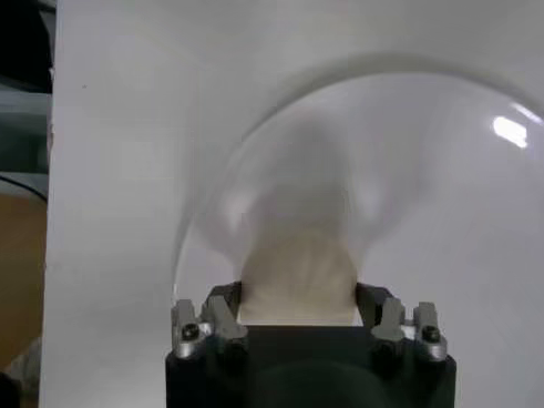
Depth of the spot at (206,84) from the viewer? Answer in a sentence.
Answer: As far as I can tell, the spot at (206,84) is 0.266 m from the camera.
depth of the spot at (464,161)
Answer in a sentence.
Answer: The z-distance from the camera to the spot at (464,161) is 0.261 m.
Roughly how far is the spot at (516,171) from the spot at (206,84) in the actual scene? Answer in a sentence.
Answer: The direct distance between the spot at (516,171) and the spot at (206,84) works out to 0.236 m.
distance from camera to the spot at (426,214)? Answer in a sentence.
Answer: The spot at (426,214) lies at roughly 0.264 m from the camera.
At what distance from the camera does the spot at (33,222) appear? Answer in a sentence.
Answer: The camera is separated from the spot at (33,222) by 1.025 m.
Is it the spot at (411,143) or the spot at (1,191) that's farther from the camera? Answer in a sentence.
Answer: Of the spot at (411,143) and the spot at (1,191), the more remote from the camera is the spot at (1,191).
